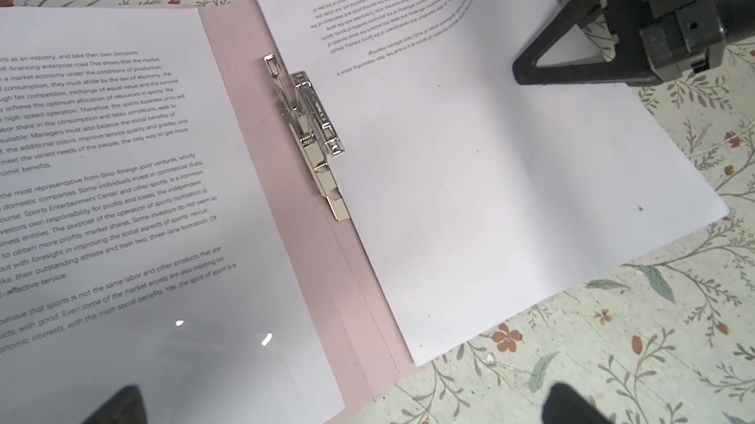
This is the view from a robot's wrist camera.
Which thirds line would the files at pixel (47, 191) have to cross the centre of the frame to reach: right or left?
right

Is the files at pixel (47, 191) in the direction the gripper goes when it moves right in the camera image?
no

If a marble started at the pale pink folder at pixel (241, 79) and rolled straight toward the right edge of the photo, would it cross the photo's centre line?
yes

